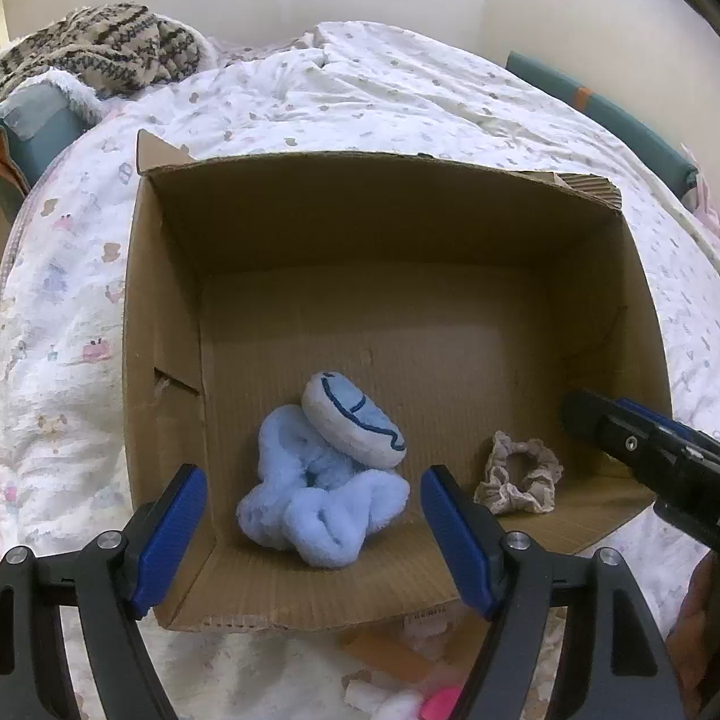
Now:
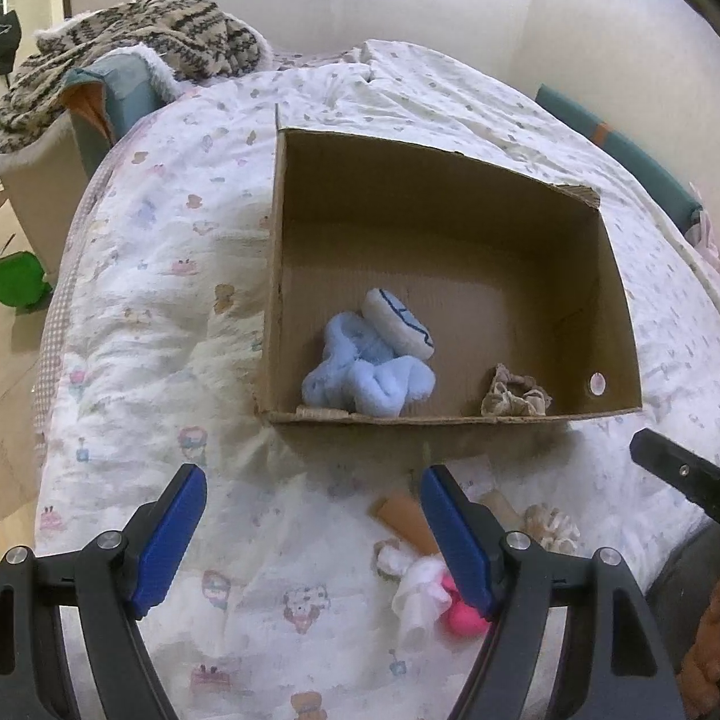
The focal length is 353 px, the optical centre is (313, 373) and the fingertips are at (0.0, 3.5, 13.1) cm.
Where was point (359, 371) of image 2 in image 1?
[300, 510]
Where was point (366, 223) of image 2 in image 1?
[306, 262]
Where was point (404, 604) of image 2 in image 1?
out of view
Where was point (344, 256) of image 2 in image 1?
[279, 316]
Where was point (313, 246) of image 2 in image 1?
[238, 308]
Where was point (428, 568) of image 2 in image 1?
[401, 710]
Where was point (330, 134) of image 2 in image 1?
[219, 163]
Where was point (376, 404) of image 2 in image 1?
[323, 558]
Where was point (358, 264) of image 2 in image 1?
[298, 328]
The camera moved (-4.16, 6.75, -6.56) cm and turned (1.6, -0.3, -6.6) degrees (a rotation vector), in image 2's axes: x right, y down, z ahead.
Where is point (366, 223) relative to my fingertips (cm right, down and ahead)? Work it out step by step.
In image 1: (306, 262)
Lens distortion: too large to triangulate
Depth ≈ 28.8 cm
Right of the camera ≈ 4.6 cm
Down from the camera ≈ -13.3 cm
From the fingertips = (right, down, depth) - fingertips = (4.6, -13.3, 28.8) - (0.0, 3.5, 13.1) = (4.6, -16.8, 15.7) cm
Between the fingers? no
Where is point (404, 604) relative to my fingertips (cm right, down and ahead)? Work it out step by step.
In image 1: out of view, so can't triangulate
Depth ≈ 16.4 cm
Right of the camera ≈ 5.2 cm
Down from the camera ≈ 13.1 cm
From the fingertips = (right, down, depth) - fingertips = (5.2, 13.1, 16.4) - (0.0, 3.5, 13.1) = (5.2, 9.6, 3.3) cm
Between the fingers? no
